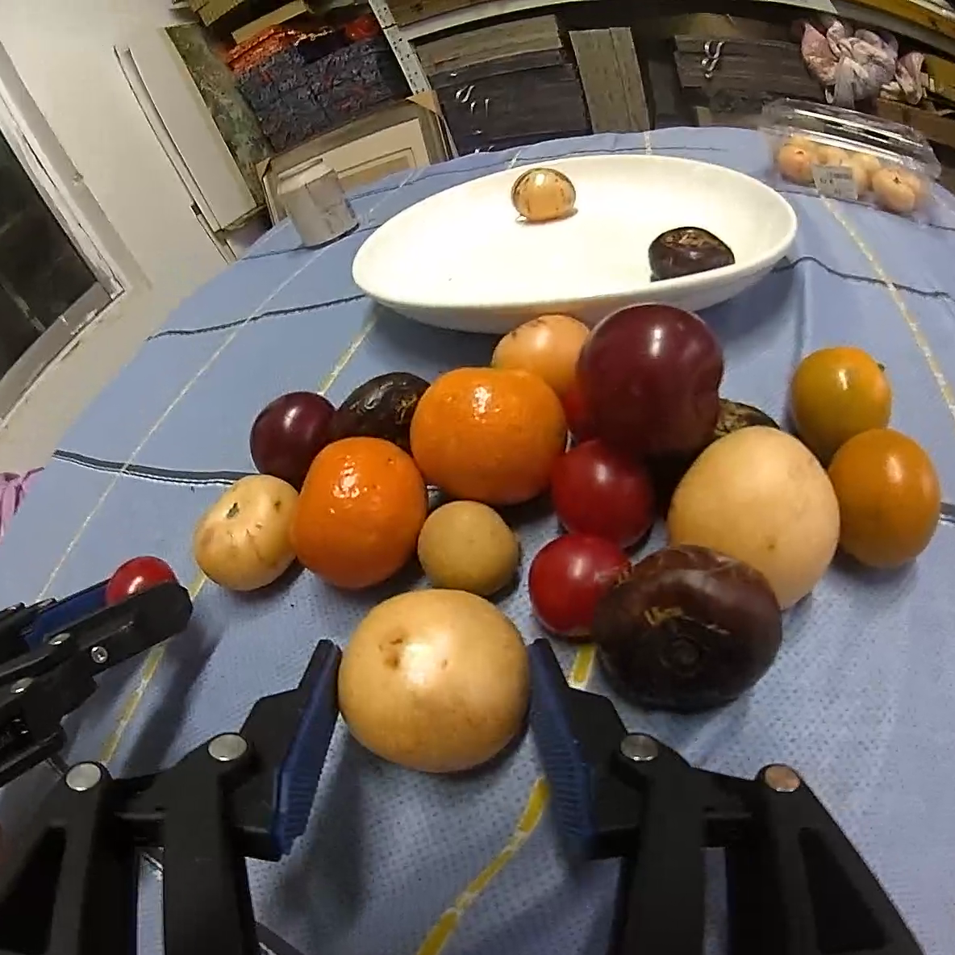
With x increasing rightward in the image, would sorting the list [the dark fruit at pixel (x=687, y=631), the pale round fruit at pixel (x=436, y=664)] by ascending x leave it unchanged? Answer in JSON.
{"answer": "no"}
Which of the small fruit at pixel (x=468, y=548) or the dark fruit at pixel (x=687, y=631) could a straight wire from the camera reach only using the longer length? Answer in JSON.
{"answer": "the small fruit"}
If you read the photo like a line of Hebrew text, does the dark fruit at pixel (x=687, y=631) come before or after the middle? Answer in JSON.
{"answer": "before"}
